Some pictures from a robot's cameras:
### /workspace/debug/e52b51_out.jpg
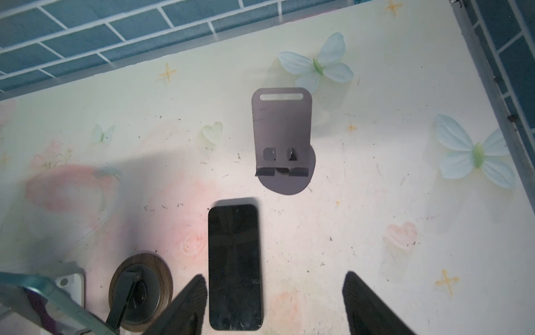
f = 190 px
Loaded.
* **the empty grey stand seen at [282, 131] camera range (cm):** 20
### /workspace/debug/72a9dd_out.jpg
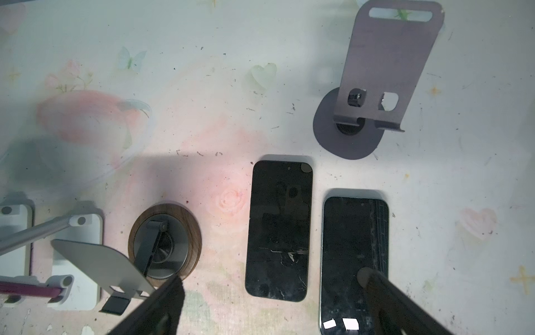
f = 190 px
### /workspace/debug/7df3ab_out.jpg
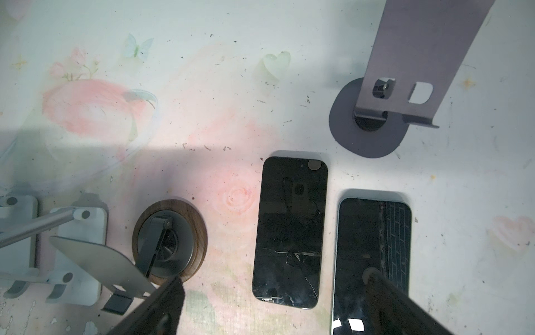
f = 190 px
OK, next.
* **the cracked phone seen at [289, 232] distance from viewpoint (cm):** 21
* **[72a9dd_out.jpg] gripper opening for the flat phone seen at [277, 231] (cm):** 7
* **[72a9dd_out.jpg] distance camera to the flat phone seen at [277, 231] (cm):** 22
